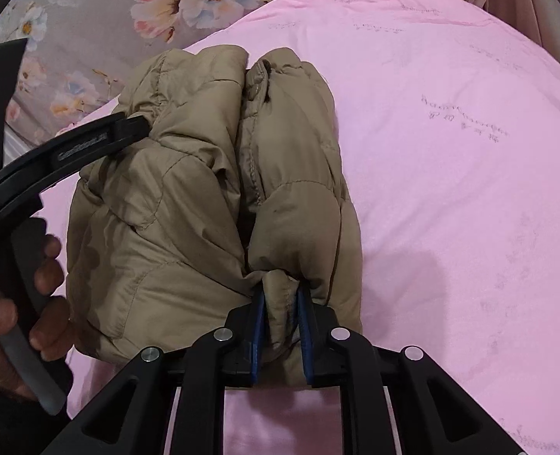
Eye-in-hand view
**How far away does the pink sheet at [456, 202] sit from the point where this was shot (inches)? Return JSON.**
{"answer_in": 5.6}

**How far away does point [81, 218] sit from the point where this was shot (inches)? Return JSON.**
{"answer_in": 5.8}

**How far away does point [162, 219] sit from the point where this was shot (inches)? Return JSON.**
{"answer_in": 4.9}

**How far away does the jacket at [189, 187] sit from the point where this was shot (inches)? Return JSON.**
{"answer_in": 4.6}

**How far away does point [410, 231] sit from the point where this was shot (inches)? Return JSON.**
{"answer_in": 5.9}

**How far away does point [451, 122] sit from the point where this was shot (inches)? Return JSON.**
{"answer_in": 6.6}

